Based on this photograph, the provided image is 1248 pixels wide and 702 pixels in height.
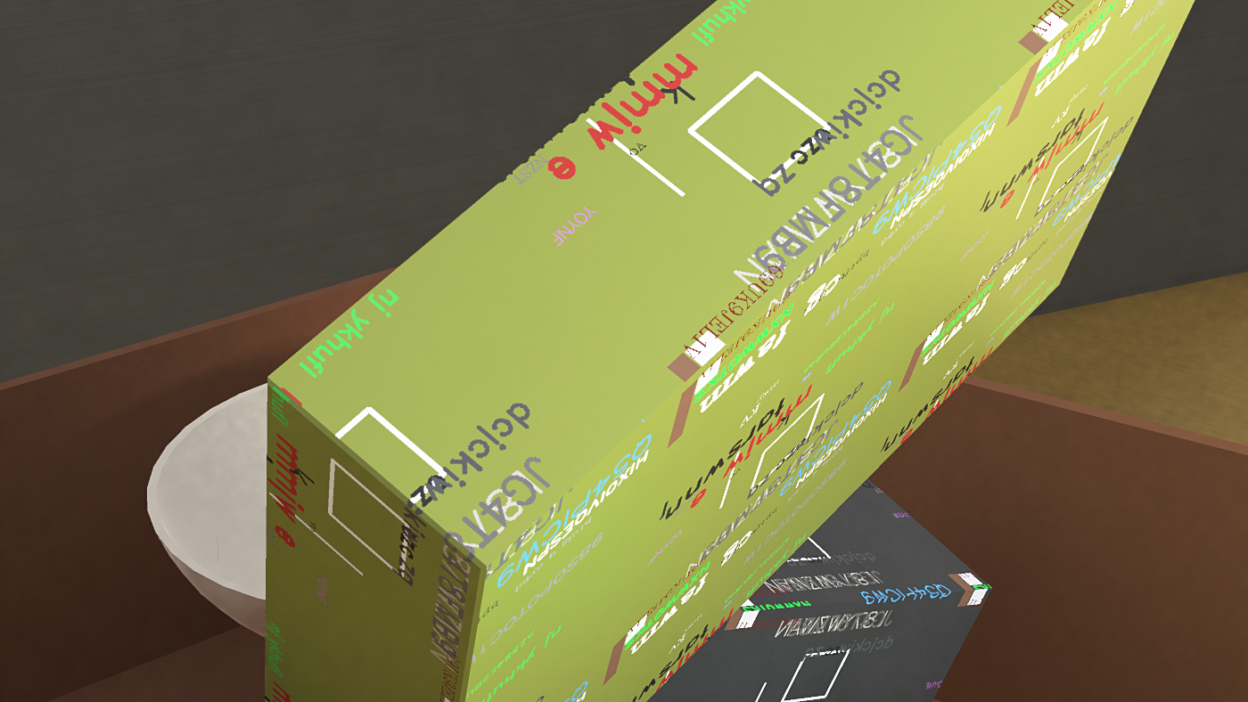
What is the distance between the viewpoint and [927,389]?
0.687 meters

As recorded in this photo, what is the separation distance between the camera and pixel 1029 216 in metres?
0.645

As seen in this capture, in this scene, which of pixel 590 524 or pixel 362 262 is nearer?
pixel 590 524

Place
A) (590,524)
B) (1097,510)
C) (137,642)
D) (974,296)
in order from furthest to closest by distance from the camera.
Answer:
(137,642) > (1097,510) > (974,296) > (590,524)

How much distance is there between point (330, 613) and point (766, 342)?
0.104 m

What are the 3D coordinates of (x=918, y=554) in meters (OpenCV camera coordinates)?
(0.089, 0.062, 0.799)

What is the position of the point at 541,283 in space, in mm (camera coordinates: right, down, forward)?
(-16, -13, 498)

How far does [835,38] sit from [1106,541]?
0.332m

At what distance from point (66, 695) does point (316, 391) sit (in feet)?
1.600

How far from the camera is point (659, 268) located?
1.650 ft

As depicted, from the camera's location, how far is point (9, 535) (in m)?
0.904

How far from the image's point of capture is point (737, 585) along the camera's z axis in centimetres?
65.5

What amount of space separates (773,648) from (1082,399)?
2.688m

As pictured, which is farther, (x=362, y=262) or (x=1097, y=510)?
(x=362, y=262)

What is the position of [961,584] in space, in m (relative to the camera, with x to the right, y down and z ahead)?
(0.101, 0.070, 0.792)

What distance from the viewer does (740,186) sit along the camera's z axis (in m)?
0.515

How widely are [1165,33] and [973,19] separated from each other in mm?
105

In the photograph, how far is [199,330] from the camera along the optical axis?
945 mm

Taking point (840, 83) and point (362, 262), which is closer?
point (840, 83)

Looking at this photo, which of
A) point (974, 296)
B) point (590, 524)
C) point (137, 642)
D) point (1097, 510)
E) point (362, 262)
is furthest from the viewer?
point (362, 262)

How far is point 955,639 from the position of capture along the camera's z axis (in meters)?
0.802

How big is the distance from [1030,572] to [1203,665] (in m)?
0.068

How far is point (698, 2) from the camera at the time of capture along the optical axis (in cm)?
334.0
